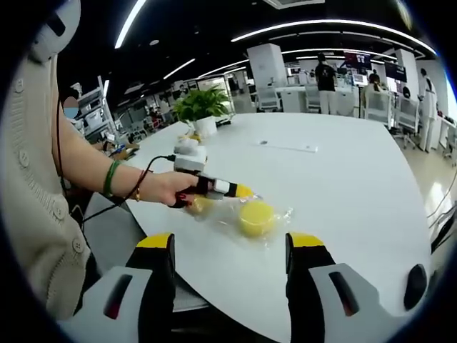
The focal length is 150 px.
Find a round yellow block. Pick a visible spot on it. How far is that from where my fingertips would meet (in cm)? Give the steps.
Where the fingertips would meet: at (242, 230), depth ≈ 12.8 cm
Round yellow block: at (257, 216), depth ≈ 29.5 cm
Forward = object depth − fingertip depth = 29.5 − 12.8 = 16.7 cm
Right of the fingertips ≈ 4.5 cm
Down from the fingertips ≈ 4.3 cm
Distance = √(forward² + right² + down²) = √(16.7² + 4.5² + 4.3²) = 17.8 cm
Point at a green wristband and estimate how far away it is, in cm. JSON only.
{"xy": [109, 178], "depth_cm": 21.7}
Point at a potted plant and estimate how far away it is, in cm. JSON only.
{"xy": [202, 107], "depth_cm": 84.9}
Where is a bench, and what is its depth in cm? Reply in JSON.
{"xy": [343, 186], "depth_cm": 33.2}
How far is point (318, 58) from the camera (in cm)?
176.7
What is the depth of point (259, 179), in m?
0.464
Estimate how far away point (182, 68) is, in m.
4.708
